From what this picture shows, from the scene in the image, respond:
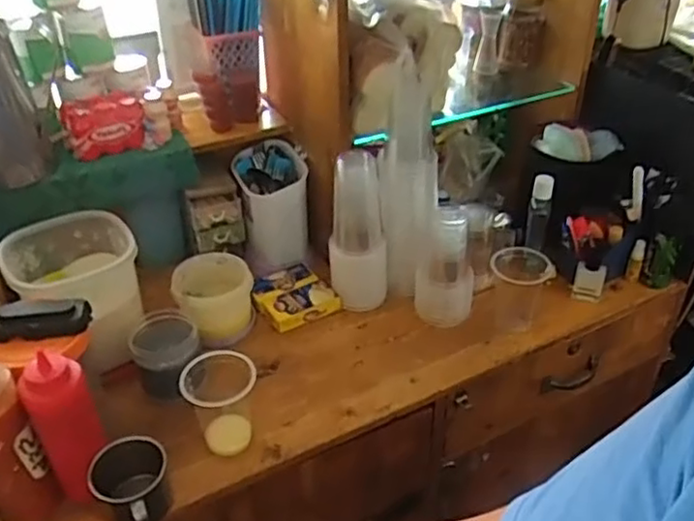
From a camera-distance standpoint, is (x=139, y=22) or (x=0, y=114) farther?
(x=139, y=22)

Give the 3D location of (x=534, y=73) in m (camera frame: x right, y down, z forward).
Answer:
(0.355, -0.354, 1.254)

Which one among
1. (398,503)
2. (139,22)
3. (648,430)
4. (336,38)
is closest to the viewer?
(648,430)

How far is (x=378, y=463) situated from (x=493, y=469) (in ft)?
1.13

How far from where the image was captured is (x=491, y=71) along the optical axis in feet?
4.08

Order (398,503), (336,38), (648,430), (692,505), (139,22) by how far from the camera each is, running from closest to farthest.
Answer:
(692,505) → (648,430) → (336,38) → (398,503) → (139,22)

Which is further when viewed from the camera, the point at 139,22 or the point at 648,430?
the point at 139,22

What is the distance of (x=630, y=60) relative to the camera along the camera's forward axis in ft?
3.87

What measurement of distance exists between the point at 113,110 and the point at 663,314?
98.4cm

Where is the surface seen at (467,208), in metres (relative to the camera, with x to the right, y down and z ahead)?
(0.194, -0.083, 1.064)

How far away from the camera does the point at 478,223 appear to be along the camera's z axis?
3.540ft

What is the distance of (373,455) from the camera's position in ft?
3.07

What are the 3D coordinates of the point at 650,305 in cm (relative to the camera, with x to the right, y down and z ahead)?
(51.6, 7.6, 111.8)

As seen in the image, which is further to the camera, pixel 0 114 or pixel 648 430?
pixel 0 114

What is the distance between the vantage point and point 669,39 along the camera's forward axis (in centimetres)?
120.2

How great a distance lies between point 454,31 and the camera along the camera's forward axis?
1.04 m

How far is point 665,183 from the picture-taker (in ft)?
3.48

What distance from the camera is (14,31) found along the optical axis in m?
0.97

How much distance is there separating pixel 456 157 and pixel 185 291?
554 mm

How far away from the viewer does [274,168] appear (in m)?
1.17

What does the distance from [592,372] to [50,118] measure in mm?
974

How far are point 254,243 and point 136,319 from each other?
0.913 ft

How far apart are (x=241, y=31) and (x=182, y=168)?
255 millimetres
